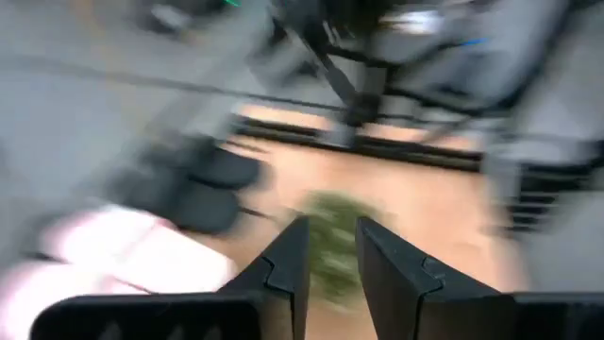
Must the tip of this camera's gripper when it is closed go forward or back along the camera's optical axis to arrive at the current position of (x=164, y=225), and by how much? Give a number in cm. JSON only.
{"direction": "forward", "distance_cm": 36.6}

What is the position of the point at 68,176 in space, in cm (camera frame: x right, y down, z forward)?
(-153.8, 2.0, 197.0)

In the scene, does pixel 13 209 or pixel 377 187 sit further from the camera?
pixel 13 209

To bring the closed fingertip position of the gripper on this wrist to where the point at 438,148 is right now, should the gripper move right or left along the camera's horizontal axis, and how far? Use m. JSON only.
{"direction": "right", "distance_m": 0.321}

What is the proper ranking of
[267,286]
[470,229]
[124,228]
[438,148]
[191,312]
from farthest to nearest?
[438,148] → [470,229] → [124,228] → [267,286] → [191,312]

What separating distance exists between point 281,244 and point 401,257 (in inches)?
1.20

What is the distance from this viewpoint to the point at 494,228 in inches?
24.92

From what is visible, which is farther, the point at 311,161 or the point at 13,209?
the point at 13,209

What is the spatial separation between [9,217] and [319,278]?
2167mm

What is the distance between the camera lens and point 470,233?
62.7 centimetres

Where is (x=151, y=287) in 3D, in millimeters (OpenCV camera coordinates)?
(-198, 148, 392)

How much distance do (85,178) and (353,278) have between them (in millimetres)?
2130

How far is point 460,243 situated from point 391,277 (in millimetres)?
625

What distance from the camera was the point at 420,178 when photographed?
73.6cm

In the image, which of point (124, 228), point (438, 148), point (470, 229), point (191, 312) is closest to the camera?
point (191, 312)

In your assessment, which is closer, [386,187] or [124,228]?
[124,228]

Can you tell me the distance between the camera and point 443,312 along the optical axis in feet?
0.167

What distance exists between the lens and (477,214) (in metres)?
0.658

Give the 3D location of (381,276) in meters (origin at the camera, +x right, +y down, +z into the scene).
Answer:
(0.020, 0.027, 0.079)

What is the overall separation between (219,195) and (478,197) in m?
0.567

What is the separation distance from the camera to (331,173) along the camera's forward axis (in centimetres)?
75.6

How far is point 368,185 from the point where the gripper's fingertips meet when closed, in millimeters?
631

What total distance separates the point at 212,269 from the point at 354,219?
205 millimetres

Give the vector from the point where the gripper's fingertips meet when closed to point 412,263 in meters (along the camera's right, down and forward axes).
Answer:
(0.015, 0.001, -0.040)

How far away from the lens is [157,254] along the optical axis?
42.9 cm

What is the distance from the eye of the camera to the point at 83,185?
1.919 meters

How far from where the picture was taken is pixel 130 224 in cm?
45.6
